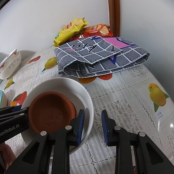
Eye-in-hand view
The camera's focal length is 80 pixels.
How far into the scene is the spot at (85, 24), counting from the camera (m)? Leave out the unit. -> 0.266
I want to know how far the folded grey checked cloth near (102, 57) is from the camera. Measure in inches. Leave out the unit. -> 7.7
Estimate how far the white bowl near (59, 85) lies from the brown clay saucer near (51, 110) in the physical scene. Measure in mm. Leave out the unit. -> 43
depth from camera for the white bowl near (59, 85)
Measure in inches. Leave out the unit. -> 5.4
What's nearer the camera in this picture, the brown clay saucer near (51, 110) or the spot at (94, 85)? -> brown clay saucer near (51, 110)
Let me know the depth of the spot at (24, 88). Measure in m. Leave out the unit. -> 0.223
